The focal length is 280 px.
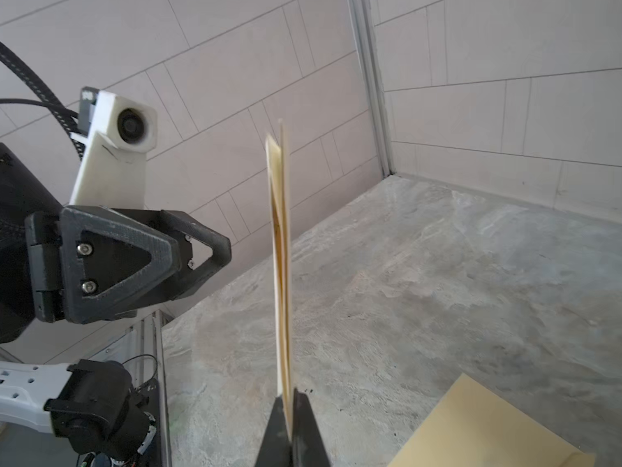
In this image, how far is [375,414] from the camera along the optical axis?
336 millimetres

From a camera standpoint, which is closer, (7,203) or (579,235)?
(7,203)

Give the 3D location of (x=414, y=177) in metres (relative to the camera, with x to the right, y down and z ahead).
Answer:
(0.271, -0.136, 0.776)

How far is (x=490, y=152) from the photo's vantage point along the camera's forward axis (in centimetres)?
59.0

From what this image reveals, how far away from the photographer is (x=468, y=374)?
1.127 ft

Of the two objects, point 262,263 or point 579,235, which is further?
point 262,263

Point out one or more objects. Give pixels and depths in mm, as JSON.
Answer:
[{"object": "mustard-tan envelope", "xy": [488, 431], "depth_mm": 293}]

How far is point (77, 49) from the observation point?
47.9cm

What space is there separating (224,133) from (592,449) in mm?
706

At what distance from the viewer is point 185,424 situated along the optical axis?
0.399 meters

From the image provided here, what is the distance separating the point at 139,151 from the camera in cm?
19.8

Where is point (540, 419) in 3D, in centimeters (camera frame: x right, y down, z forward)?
(23.4, 17.9, 29.0)

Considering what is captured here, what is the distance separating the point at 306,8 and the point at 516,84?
0.438 m

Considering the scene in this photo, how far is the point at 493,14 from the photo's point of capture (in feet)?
1.604

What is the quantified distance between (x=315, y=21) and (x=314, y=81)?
108 millimetres

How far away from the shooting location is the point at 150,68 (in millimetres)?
535

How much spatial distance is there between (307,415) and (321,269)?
1.660 ft

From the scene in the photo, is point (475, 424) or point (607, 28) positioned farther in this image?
point (607, 28)
